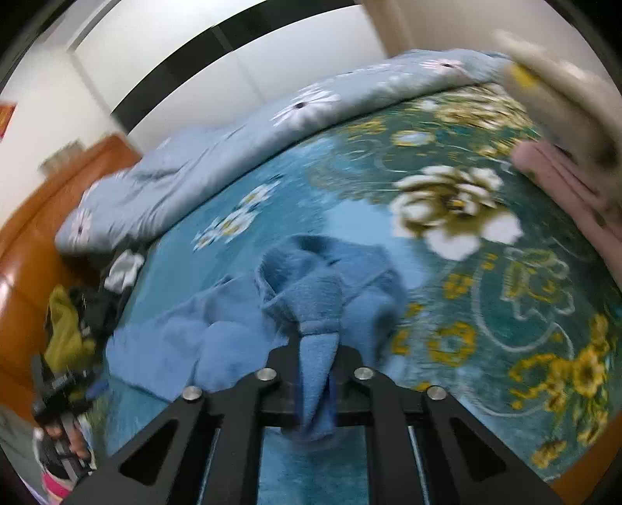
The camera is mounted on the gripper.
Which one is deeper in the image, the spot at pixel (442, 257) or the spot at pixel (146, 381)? The spot at pixel (146, 381)
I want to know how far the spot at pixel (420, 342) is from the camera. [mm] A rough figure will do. Approximately 162 mm
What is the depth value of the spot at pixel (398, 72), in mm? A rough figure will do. Approximately 459 mm
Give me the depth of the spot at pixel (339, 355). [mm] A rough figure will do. Approximately 94 mm
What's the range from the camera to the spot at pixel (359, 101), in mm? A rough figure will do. Approximately 476 mm
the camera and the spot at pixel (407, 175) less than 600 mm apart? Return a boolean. True
